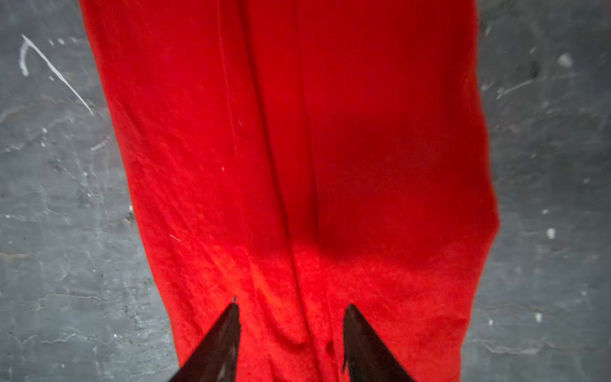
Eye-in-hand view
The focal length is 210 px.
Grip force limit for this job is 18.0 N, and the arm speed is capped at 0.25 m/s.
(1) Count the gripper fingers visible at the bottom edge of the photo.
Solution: Two
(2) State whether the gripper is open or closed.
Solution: Open
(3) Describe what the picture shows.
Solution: A long piece of bright red fabric with folds running along it lies on a scuffed dark grey surface, with two dark gripper fingertips at the bottom edge.
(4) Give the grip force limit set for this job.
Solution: 18.0 N
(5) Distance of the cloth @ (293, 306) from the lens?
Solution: 6 inches
